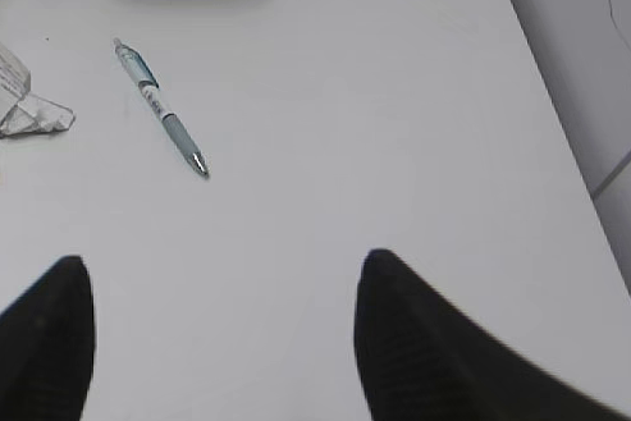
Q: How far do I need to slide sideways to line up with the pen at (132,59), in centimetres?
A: Left: 6.7 centimetres.
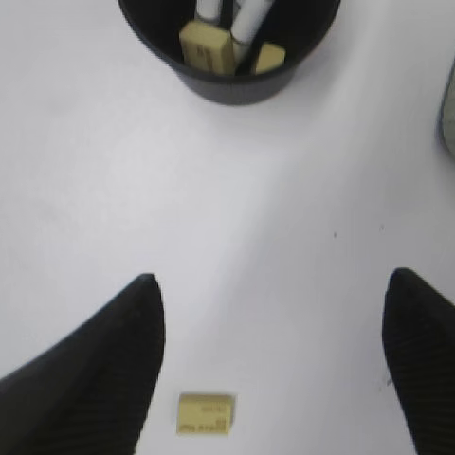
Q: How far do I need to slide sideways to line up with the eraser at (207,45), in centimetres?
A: Left: 2.8 centimetres.
